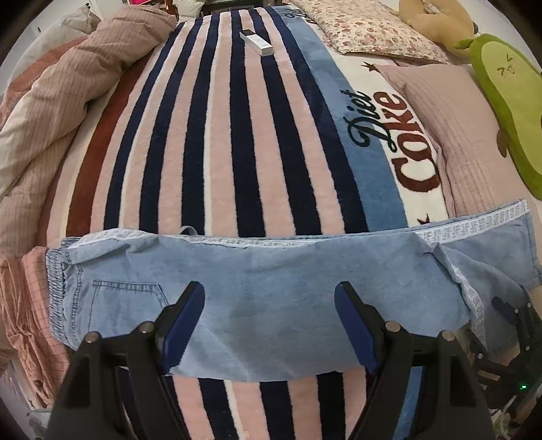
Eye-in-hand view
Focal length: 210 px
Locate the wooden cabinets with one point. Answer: Can't see any wooden cabinets.
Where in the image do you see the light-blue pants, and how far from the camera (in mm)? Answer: 271,306, 183 mm
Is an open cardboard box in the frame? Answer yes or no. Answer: No.
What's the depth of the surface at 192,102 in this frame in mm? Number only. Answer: 322
